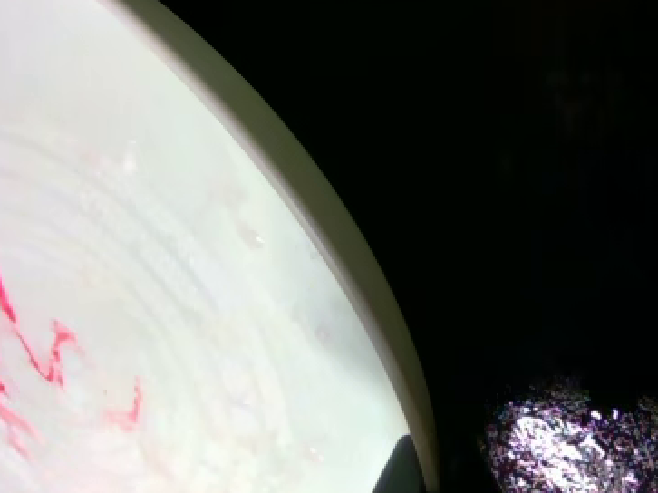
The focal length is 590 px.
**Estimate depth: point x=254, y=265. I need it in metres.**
About 0.108 m.

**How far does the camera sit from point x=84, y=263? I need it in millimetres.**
About 132 mm.

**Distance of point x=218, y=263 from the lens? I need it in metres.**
About 0.113 m.

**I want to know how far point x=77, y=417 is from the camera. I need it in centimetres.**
About 14.9 cm.

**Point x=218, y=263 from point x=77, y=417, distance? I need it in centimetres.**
About 6.6 cm.

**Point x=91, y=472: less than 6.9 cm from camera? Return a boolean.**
False

